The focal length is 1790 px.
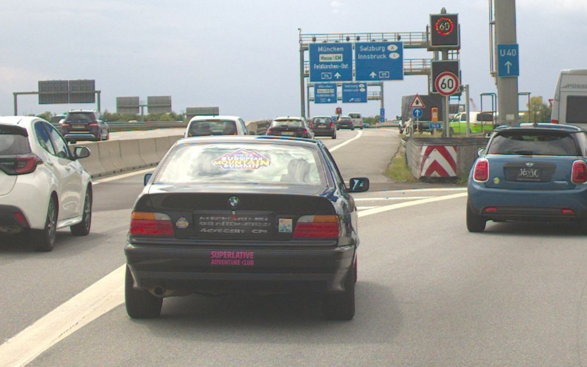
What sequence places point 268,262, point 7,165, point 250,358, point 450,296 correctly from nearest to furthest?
point 250,358 < point 268,262 < point 450,296 < point 7,165

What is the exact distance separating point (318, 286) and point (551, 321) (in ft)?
7.17

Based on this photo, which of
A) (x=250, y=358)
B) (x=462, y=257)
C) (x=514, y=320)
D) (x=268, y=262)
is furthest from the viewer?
(x=462, y=257)

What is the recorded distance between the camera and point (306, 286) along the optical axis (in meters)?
12.1

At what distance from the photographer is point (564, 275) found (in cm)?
1717

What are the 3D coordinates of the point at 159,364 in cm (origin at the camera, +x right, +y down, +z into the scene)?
(-81, 109, 1091)

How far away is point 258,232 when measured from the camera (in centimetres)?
1224

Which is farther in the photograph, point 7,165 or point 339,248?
point 7,165

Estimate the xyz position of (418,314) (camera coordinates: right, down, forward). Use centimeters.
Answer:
(96, 100, 1370)

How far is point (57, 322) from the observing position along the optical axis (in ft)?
43.1

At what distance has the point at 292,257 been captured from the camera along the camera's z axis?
1207 centimetres

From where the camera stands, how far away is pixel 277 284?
39.6ft

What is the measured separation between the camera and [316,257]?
12.1 m

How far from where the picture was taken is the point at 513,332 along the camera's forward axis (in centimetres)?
1253

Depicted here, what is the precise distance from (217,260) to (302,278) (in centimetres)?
60

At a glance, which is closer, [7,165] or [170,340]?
[170,340]

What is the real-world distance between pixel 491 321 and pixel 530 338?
1.10 m

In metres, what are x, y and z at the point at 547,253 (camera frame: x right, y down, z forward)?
(2.87, 0.79, 20.13)

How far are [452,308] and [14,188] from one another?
19.4 feet

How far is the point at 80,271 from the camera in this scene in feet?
56.8

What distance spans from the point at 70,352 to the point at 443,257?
818 centimetres

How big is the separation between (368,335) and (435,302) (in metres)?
2.26

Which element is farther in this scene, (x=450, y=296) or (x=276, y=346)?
(x=450, y=296)
